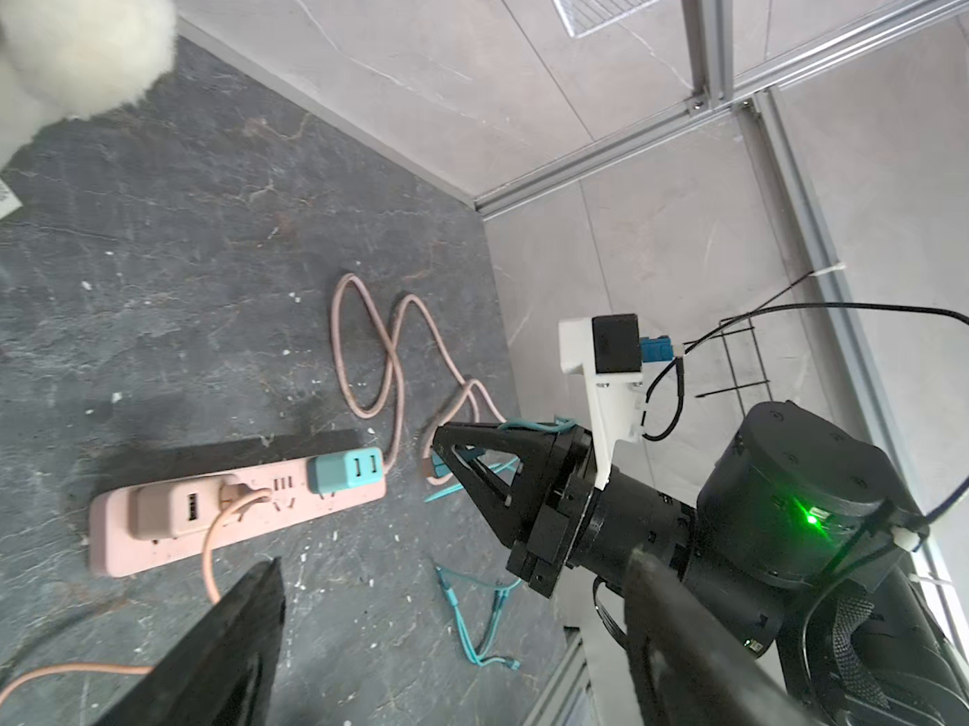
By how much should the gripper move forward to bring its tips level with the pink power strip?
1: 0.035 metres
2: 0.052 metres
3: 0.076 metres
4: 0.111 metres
4
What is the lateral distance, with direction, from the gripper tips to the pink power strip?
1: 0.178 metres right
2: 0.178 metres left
2
